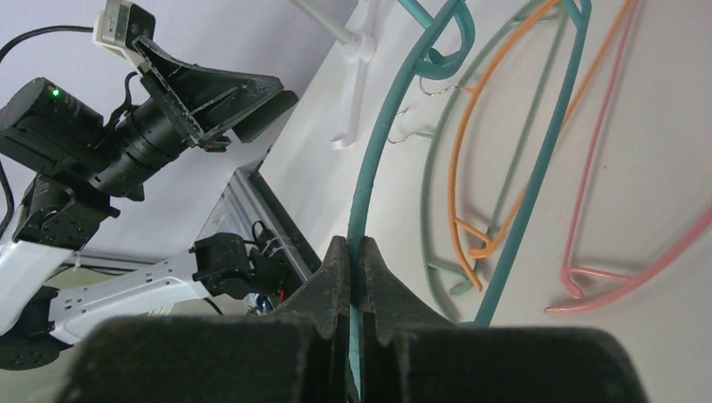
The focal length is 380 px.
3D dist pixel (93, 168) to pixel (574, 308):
46.6 cm
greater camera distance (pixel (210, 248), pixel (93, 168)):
Pixel (210, 248)
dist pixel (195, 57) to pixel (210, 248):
36.3 cm
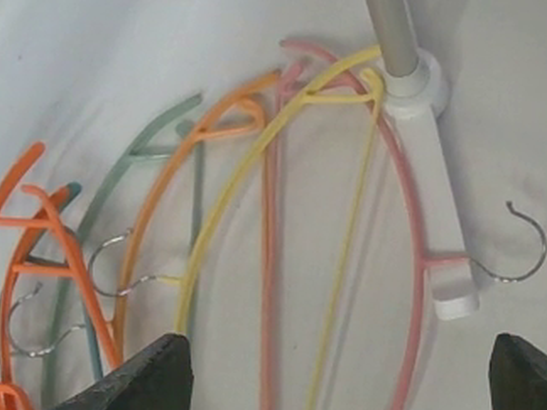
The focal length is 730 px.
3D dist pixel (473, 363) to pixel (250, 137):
25.2 cm
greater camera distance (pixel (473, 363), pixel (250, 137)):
Pixel (250, 137)
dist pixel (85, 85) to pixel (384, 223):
30.3 cm
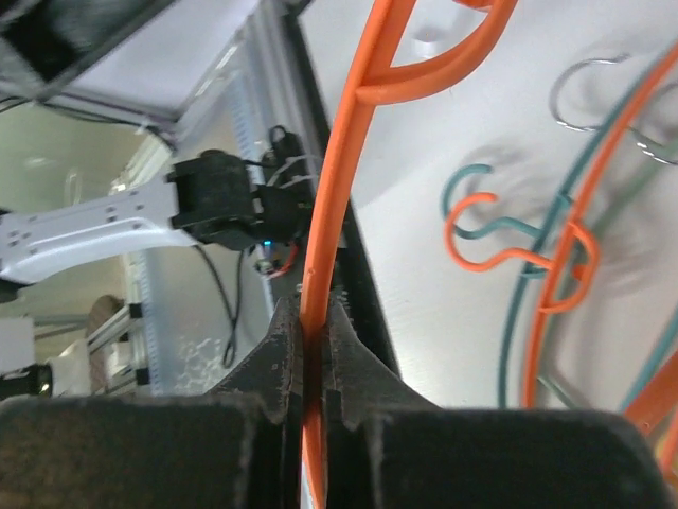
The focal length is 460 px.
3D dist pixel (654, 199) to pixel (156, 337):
74.7 cm
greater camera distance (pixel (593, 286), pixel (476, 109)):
Pixel (476, 109)
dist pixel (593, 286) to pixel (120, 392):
83.8 cm
